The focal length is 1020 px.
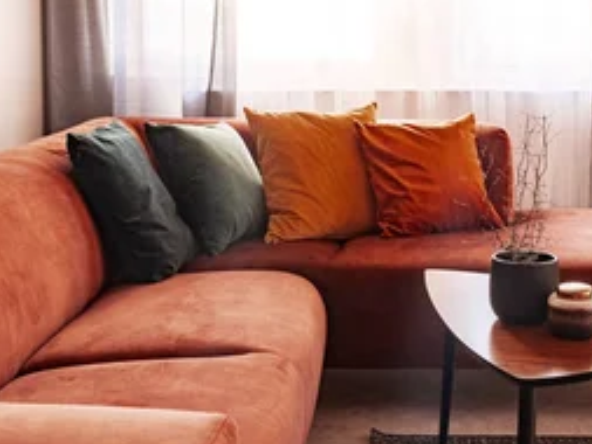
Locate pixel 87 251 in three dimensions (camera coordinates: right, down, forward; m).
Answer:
(-0.52, 0.07, 2.65)

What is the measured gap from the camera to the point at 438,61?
12.7 feet

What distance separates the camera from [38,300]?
230cm

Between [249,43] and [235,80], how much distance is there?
17cm

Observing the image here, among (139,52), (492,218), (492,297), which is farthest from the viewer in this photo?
(139,52)

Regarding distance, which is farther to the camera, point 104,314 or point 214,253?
point 214,253

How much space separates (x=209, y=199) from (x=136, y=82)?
109 cm

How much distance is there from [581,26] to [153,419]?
9.73ft

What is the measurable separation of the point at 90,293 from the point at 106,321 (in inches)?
10.0

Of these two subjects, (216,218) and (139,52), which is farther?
(139,52)

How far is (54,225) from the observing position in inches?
97.9

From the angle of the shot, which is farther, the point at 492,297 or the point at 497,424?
the point at 497,424

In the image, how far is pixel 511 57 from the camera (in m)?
3.85

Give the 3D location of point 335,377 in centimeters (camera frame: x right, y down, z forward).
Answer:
(13, 49, 327)

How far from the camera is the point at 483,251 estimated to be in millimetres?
2960

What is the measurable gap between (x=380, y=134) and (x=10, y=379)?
5.02 feet

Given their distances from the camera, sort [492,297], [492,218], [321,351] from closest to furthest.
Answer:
[492,297] → [321,351] → [492,218]

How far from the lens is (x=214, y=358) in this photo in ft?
6.99

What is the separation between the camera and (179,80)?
12.9 feet

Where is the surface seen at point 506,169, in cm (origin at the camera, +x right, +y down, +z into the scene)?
(71, -18, 339)

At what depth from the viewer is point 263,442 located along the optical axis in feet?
5.80

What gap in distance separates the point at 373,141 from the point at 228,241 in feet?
1.92

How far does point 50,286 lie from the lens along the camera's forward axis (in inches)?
93.3
